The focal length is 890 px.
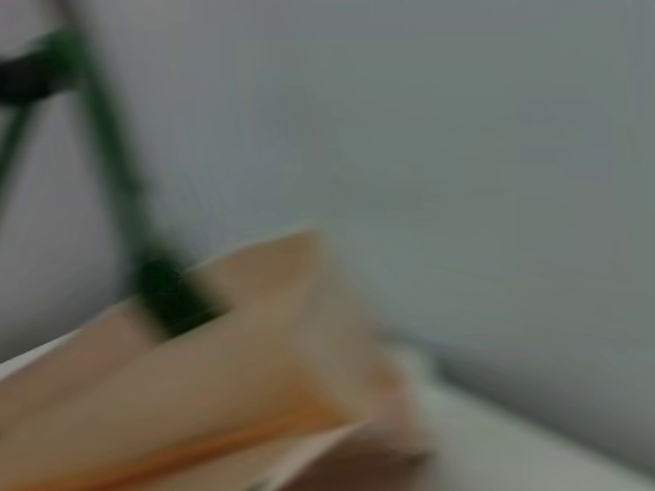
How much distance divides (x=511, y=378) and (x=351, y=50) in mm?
256

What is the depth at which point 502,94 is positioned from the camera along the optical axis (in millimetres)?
515

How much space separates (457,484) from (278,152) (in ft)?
1.039

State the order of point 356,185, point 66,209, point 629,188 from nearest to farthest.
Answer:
point 629,188, point 356,185, point 66,209

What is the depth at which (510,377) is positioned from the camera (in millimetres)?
632

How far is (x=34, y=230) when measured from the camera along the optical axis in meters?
1.004

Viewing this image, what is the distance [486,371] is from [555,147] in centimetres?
21.0

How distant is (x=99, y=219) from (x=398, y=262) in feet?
1.612

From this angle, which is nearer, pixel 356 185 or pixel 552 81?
pixel 552 81

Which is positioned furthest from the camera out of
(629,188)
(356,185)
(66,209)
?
(66,209)

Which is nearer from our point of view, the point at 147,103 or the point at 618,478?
the point at 618,478

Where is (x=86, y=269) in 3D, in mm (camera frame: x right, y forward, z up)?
(-282, 1049, -28)

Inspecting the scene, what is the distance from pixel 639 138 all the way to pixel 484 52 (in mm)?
106

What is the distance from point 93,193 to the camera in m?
1.045

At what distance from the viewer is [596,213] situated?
50.0cm

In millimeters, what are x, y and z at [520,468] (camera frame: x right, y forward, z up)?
(122, 565, -141)

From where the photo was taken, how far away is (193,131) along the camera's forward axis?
2.799ft

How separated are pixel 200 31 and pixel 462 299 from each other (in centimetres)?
32.2

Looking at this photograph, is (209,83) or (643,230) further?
(209,83)

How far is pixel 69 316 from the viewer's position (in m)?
1.042

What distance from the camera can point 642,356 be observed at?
0.520 metres

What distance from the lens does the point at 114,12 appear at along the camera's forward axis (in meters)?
0.880

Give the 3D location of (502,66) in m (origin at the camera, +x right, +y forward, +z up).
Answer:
(0.100, 0.505, 0.102)
